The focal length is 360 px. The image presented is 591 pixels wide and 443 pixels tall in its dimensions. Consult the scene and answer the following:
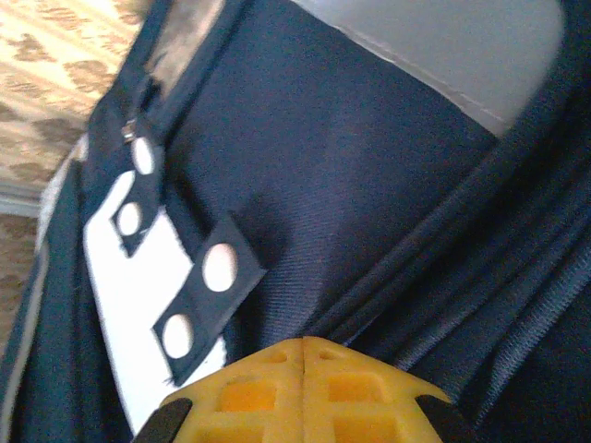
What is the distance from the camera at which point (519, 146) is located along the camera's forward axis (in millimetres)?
80

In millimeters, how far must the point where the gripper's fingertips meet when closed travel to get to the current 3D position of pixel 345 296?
19

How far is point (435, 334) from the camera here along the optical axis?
0.08m

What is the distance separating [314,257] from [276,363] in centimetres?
3.6

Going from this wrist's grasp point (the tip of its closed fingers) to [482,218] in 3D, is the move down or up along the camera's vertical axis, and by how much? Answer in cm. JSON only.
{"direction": "up", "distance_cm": 3.6}

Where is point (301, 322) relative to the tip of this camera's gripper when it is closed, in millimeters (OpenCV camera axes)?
(0, -7, 10)

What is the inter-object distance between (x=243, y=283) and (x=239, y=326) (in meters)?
0.02

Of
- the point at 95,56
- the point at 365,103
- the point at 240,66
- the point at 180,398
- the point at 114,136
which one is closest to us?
the point at 180,398

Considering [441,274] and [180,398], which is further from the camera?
[441,274]

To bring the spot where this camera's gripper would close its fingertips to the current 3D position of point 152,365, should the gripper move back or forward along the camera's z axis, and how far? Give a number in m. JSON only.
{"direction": "forward", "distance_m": 0.038}

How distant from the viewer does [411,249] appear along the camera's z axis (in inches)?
3.44

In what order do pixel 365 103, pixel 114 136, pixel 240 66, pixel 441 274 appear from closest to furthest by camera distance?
pixel 441 274 < pixel 365 103 < pixel 240 66 < pixel 114 136

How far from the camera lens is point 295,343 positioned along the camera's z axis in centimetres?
8.5

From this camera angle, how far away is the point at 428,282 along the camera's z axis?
0.09 m

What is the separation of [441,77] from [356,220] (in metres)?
0.04

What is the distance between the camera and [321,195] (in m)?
0.11

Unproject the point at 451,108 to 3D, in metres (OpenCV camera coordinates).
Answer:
(0.040, -0.029, 0.094)

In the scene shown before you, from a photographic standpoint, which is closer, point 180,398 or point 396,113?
point 180,398

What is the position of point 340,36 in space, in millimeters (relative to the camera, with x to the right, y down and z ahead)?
(14, -60, 117)

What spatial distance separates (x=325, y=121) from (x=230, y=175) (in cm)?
4.6

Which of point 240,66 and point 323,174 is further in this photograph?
point 240,66

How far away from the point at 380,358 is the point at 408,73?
7.7 centimetres

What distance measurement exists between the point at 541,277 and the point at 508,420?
3.0 cm

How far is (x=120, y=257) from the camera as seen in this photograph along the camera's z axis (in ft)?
0.54

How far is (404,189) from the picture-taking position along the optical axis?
0.10 metres

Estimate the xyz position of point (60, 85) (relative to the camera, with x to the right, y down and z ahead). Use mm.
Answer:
(-332, -190, 498)

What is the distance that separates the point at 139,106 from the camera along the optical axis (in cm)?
20.8
